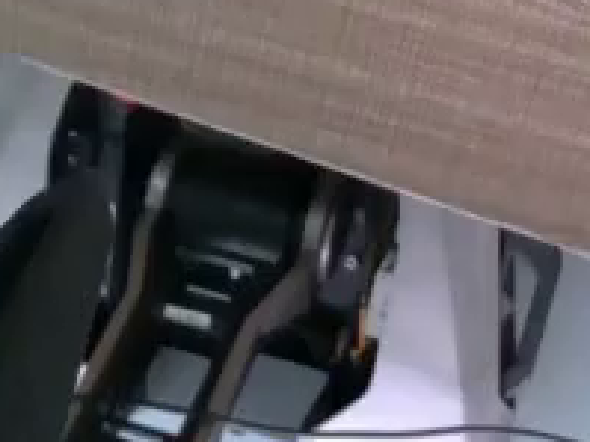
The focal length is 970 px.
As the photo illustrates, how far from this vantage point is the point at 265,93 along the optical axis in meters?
0.268

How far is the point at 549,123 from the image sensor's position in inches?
9.65

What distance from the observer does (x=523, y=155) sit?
25.0 cm

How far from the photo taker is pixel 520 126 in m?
0.248

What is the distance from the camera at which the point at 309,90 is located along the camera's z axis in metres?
0.264

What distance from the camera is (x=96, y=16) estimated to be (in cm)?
27.8

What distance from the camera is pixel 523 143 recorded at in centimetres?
24.9

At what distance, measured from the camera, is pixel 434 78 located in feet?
0.826

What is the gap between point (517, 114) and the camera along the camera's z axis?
247mm
